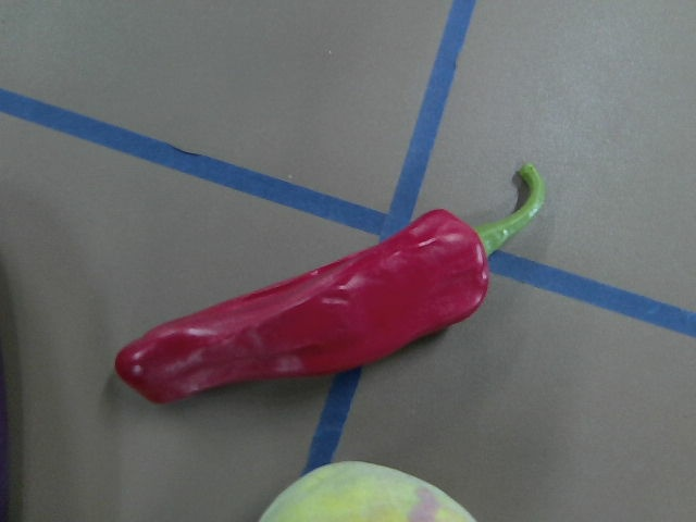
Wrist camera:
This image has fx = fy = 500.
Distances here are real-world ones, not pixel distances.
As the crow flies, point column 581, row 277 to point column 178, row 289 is 16 cm.
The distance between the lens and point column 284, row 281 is 19 cm.
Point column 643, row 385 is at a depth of 20 cm.
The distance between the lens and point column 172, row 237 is 21 cm.
